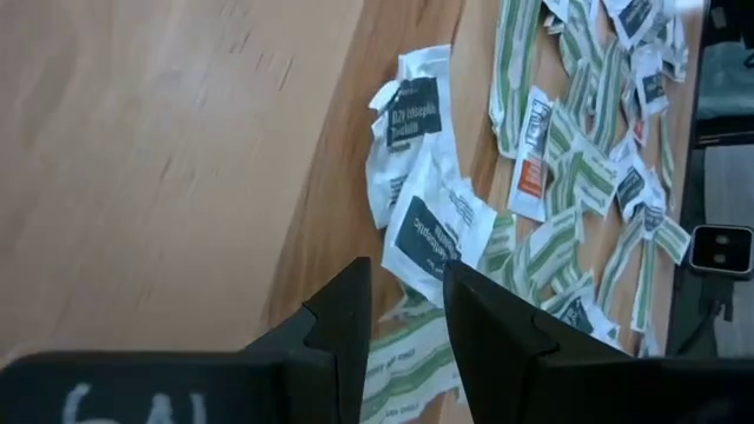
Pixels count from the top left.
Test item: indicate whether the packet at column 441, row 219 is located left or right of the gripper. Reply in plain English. For alignment with the packet at column 441, row 219, the direction of travel is right.
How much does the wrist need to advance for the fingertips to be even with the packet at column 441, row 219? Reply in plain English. The fingertips would come level with the packet at column 441, row 219 after a forward move of 3.5 cm.
